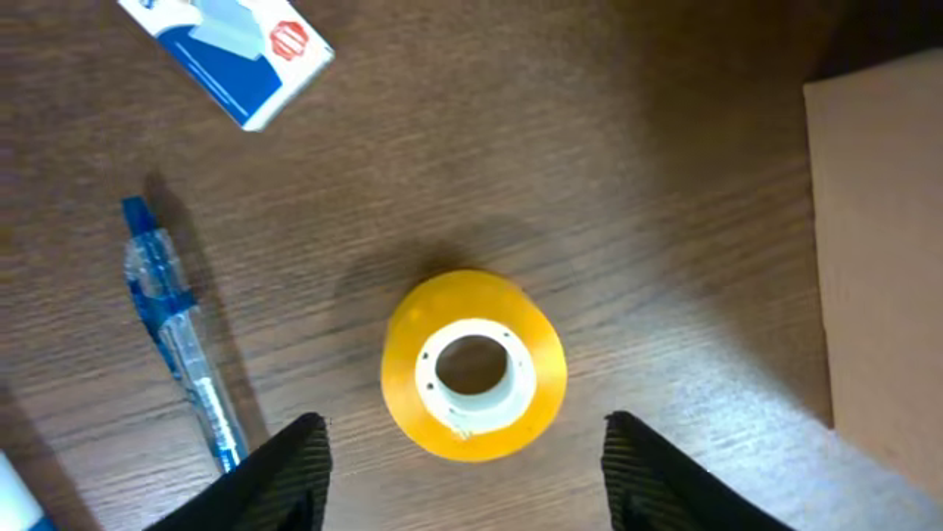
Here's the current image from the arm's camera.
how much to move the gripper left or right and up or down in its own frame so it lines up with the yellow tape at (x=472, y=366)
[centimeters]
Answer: 0.1 centimeters to the right, 2.7 centimeters down
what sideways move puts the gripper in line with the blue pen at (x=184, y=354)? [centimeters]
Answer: 8.2 centimeters to the left
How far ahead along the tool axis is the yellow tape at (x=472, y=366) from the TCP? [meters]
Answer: 0.057 meters
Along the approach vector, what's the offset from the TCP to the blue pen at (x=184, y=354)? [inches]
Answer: 1.6 inches
